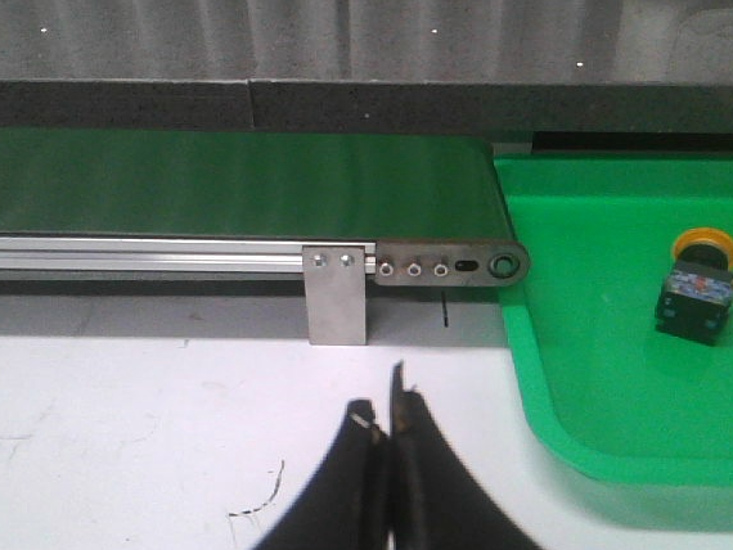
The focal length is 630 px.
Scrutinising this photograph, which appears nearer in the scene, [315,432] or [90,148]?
[315,432]

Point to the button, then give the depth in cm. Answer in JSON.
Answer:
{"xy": [701, 283], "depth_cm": 36.2}

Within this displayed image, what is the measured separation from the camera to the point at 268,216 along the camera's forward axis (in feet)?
1.169

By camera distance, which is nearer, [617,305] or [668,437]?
[668,437]

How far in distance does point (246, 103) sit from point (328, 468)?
1.461ft

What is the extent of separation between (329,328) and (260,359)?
4.3 cm

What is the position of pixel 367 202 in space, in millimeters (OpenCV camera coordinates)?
(0, -43, 371)

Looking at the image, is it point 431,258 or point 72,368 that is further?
point 72,368

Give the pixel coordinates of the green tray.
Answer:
[587,434]

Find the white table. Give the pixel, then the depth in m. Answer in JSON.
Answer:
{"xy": [122, 404], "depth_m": 0.335}

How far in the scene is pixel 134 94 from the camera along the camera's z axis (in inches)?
19.42

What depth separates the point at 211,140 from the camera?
0.445m

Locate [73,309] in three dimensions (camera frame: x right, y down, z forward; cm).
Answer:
(-18.3, 2.1, 40.3)

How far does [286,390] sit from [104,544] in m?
0.111

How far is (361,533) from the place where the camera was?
0.072 m

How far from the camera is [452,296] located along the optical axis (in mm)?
409

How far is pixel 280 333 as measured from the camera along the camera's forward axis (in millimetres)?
381

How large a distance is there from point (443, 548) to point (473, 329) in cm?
31.7

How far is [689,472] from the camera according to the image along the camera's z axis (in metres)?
0.254

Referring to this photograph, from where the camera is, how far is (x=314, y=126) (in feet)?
1.660
